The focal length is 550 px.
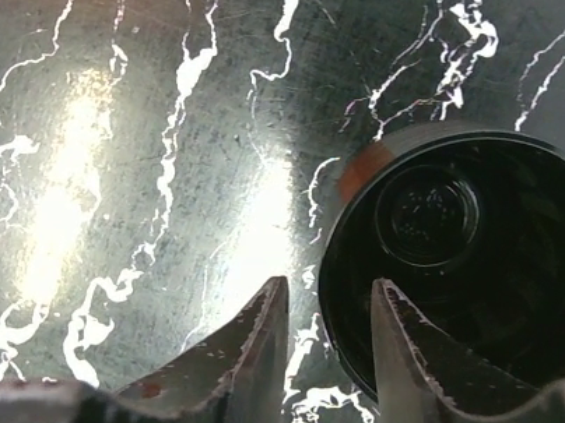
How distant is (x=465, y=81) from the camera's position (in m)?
0.28

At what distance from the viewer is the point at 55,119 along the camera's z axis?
0.976 ft

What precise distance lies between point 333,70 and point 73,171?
0.484 feet

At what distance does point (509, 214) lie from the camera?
0.694ft

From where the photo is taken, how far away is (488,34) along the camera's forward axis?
269mm

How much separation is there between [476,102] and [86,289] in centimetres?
23.6

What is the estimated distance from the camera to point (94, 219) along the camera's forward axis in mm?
307

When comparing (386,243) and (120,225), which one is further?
(120,225)

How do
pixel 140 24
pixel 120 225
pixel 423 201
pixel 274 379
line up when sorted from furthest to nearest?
pixel 120 225 > pixel 140 24 > pixel 423 201 > pixel 274 379

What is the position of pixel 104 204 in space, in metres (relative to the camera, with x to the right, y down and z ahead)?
(-0.095, -0.004, 0.305)

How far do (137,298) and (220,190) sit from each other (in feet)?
0.26

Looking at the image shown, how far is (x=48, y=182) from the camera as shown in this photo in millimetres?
305

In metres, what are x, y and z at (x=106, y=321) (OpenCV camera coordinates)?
(-0.099, 0.063, 0.319)

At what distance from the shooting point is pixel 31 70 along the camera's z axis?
293 millimetres

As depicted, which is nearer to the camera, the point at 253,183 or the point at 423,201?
the point at 423,201

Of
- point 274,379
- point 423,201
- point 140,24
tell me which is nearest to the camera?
point 274,379

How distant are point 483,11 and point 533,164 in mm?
132

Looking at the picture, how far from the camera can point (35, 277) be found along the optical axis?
1.041 ft

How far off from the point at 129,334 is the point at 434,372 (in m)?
0.27

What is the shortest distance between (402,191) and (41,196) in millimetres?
194

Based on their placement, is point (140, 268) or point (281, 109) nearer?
point (281, 109)

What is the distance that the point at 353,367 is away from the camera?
15.6 cm

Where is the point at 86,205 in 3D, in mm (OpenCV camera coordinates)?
(-105, -3, 306)
